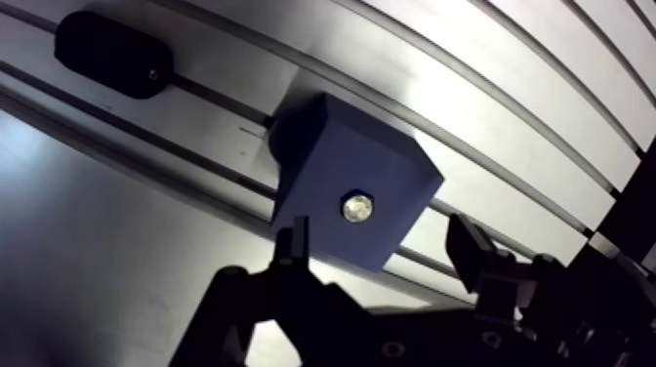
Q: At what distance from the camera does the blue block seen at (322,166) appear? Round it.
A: Roughly 8 in
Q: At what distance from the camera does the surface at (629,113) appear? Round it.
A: Roughly 10 in
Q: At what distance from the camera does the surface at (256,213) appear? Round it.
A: Roughly 12 in
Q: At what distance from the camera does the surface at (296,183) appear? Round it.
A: Roughly 8 in
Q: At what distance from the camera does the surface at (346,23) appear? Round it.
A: Roughly 9 in
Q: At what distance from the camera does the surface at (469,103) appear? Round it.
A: Roughly 10 in
